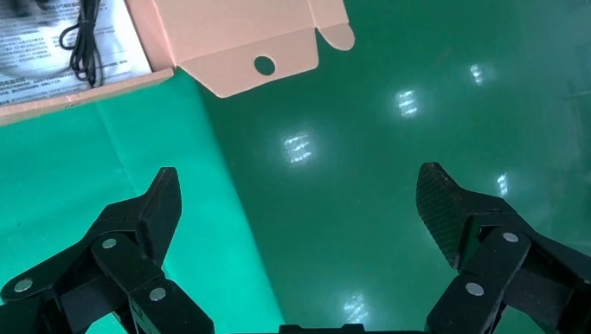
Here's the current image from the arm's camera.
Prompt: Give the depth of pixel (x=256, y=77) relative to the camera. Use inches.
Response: roughly 15.4 inches

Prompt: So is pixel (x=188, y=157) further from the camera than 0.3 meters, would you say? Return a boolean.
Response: true

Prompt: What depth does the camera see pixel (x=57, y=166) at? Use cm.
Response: roughly 32.5 centimeters

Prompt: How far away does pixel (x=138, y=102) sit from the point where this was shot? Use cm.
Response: roughly 36.5 centimeters

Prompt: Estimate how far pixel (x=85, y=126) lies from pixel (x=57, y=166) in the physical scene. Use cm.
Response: roughly 4.3 centimeters

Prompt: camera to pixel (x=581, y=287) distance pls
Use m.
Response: roughly 0.091 meters

